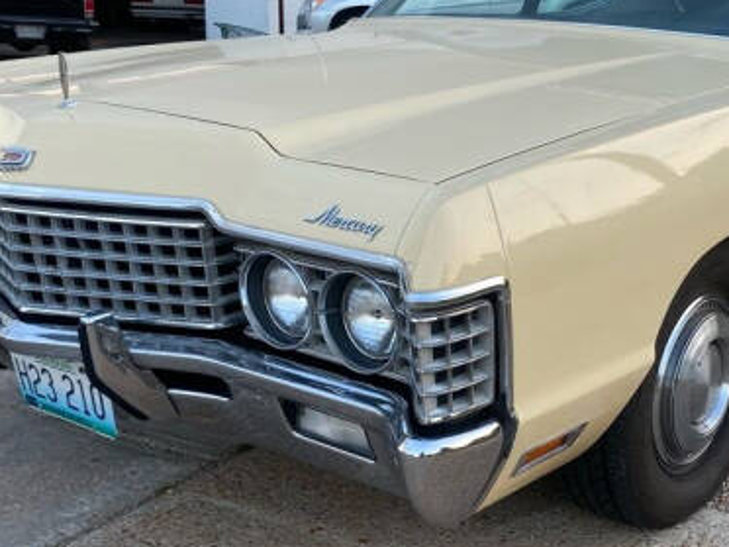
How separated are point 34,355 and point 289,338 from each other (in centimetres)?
70

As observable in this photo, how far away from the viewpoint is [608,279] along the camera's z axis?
257 centimetres

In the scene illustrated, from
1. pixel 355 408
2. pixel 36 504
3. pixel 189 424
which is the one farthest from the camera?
pixel 36 504

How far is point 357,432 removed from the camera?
2.44m

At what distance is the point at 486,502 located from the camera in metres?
2.52

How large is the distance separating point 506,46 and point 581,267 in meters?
1.53

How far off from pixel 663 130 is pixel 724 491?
1.21m

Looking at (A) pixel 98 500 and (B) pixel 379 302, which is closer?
(B) pixel 379 302

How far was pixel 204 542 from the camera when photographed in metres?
3.27

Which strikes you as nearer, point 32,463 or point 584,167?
point 584,167

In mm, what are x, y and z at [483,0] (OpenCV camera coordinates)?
(425, -964, 4562)

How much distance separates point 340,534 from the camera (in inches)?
130

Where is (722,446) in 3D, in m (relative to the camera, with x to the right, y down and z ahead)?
(0.96, 0.46, 3.31)

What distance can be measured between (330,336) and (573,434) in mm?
575

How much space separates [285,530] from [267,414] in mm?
838

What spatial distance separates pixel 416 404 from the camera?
7.58 ft

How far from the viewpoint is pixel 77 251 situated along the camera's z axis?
110 inches

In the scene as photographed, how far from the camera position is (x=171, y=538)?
10.8ft

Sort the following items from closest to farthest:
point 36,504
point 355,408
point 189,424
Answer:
point 355,408
point 189,424
point 36,504

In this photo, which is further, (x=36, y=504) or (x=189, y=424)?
(x=36, y=504)

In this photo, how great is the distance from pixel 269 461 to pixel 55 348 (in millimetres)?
1048

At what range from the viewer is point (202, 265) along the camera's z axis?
262cm

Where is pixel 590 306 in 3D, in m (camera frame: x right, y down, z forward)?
(0.46, 0.07, 2.54)
